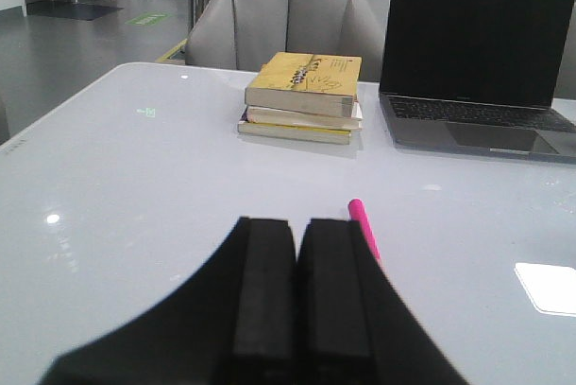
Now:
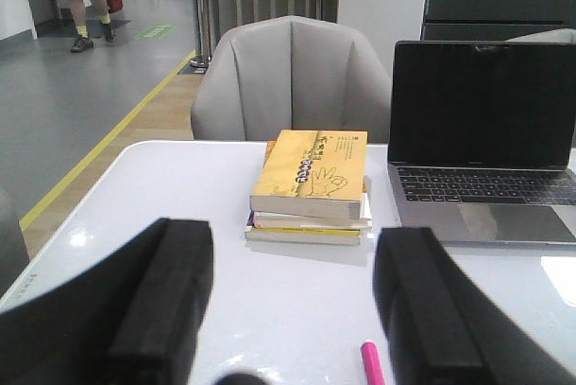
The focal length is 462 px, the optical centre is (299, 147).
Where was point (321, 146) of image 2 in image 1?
[316, 63]
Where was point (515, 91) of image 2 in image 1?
[505, 27]
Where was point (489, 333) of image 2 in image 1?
on the gripper
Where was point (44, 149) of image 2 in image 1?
[28, 116]
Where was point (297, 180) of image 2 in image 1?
[292, 81]
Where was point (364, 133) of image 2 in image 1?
[359, 58]
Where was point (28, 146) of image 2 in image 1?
[11, 111]
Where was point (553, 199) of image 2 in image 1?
[537, 126]
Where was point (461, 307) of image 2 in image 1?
on the gripper
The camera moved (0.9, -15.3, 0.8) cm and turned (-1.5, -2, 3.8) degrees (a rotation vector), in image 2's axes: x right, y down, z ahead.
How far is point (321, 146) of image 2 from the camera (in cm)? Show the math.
Same point in image 1: (316, 63)
Lens distortion: small
With the camera's turn undone = (316, 63) rotated by (1.5, 2, -3.8) degrees = (326, 49)
Shift in y = 49 − 146 = -97 px
Pixels from centre = 49 − 147 = -98 px
Depth = (focal length × move down − pixels from centre × move ahead) ÷ shift = (462 × (-15.3) − (-98) × 0.8) ÷ (-97) = (-7068.6 − (-78.4)) ÷ (-97) = -6990.2 ÷ (-97) = 72.1 cm
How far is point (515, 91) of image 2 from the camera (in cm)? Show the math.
Same point in image 1: (505, 27)
Lens distortion: small
With the camera's turn undone = (505, 27) rotated by (1.5, 2, -3.8) degrees = (517, -2)
Shift in y = -2 − 91 = -93 px
Pixels from centre = -2 − 147 = -149 px
Depth = (focal length × move down − pixels from centre × move ahead) ÷ shift = (462 × (-15.3) − (-149) × 0.8) ÷ (-93) = (-7068.6 − (-119.2)) ÷ (-93) = -6949.4 ÷ (-93) = 74.7 cm
